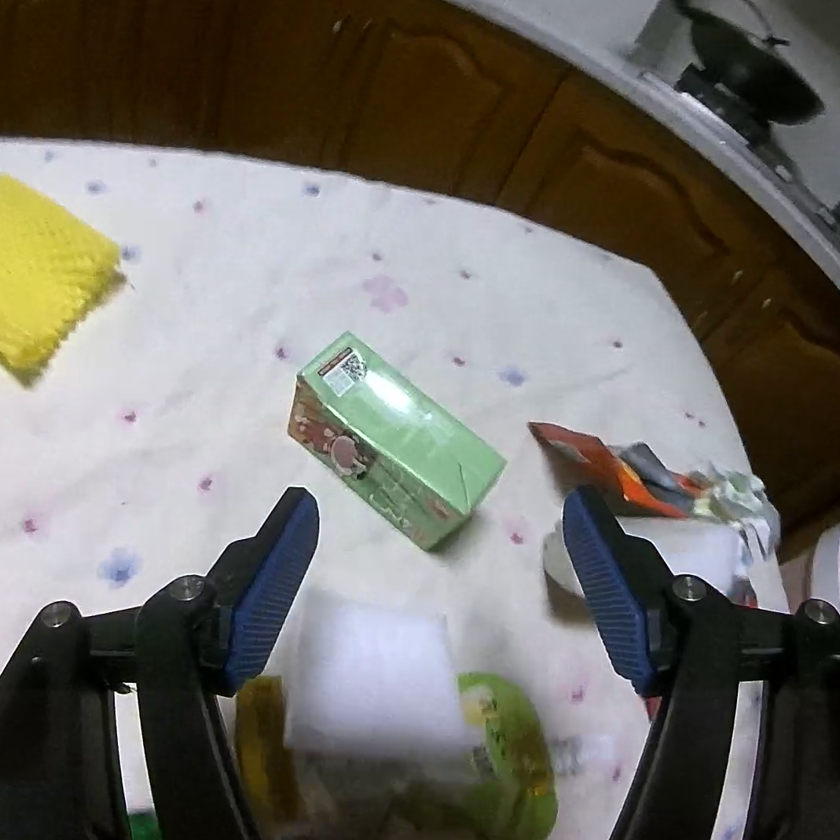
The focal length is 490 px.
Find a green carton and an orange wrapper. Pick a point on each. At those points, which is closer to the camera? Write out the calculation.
Green carton: at (391, 440), depth ≈ 18.3 cm
Orange wrapper: at (607, 464), depth ≈ 22.0 cm
Comparison: 18.3 < 22.0
Answer: green carton
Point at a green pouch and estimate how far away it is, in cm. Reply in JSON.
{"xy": [506, 741], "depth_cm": 14.8}
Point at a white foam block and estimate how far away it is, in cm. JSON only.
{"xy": [368, 679], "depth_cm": 14.1}
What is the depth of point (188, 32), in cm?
89.1
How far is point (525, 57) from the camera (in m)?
0.699
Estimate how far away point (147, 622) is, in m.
0.062
